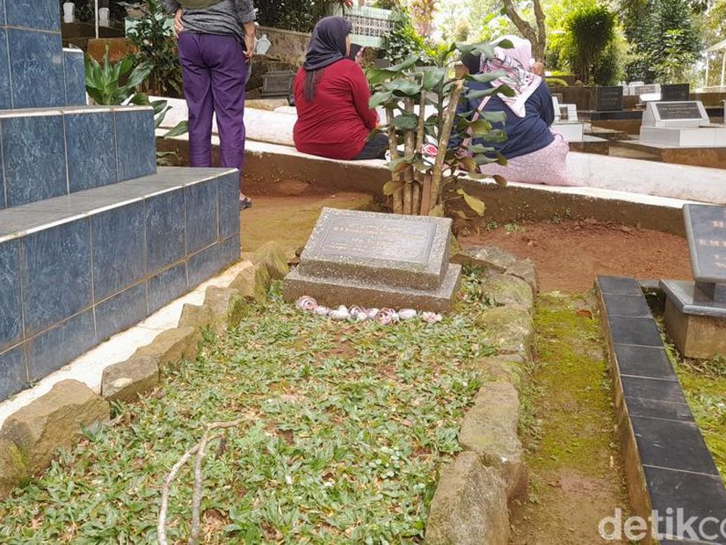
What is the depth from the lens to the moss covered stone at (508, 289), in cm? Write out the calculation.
Edge pixels: (483, 287), (534, 295)
True size across the line of sight ≈ 27.2 cm
Apparent size = √((534 - 483)² + (295 - 287)²) = 52 px
Focal length ≈ 770 px
Depth = focal length · true size / apparent size = 770 · 27.2 / 52 = 402.8 cm
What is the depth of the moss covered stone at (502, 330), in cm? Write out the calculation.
Edge pixels: (478, 323), (533, 323)
True size across the line of sight ≈ 24.7 cm
Apparent size = 533 - 478 = 55 px
Depth = focal length · true size / apparent size = 770 · 24.7 / 55 = 345.8 cm
